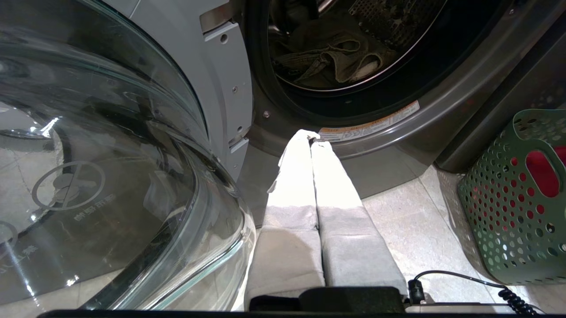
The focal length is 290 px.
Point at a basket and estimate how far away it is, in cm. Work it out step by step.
Location: (515, 215)
Endpoints: (511, 122), (511, 284)
Apparent span = 284 - 122 = 162 px
Actual span ~ 39.4 cm
Distance from the camera = focal length * actual span / apparent span = 290 * 39.4 / 162 = 70.5 cm
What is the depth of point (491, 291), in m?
0.742
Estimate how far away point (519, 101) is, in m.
0.677
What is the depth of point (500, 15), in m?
0.484
